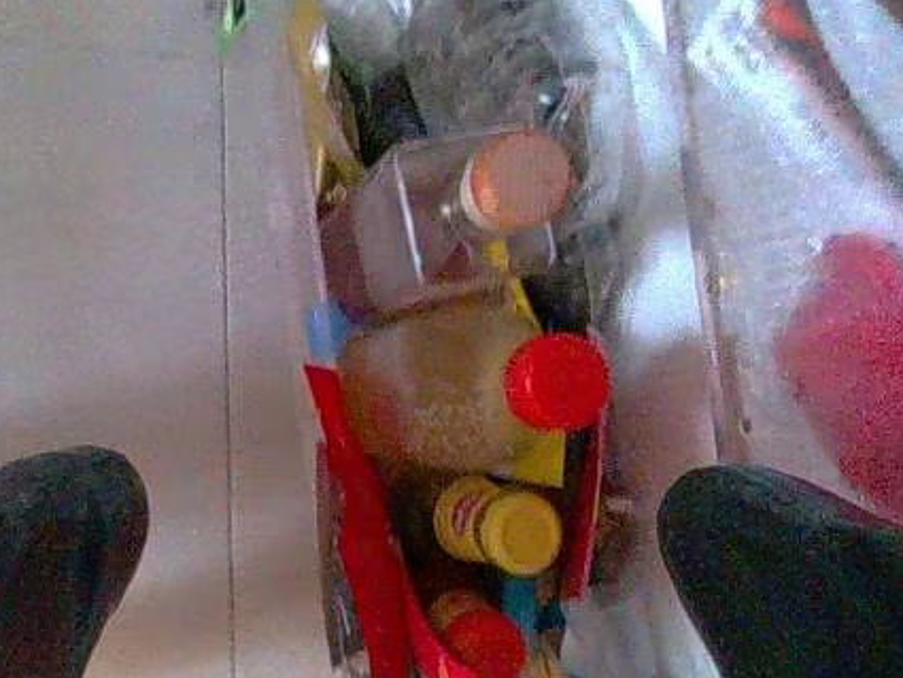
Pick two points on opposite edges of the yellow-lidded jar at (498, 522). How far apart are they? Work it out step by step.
Real size ≈ 2.6 cm
Endpoints: (485, 562), (509, 490)
Apparent size = √((509 - 485)² + (562 - 490)²) = 76 px
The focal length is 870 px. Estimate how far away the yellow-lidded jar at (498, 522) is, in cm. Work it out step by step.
Depth = focal length · real size / apparent size = 870 · 2.6 / 76 = 29.8 cm
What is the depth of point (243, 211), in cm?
65.9
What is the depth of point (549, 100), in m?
0.356
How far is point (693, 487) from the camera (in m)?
0.098
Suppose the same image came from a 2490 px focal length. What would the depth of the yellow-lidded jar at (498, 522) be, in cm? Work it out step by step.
Depth = focal length · real size / apparent size = 2490 · 2.6 / 76 = 85.2 cm
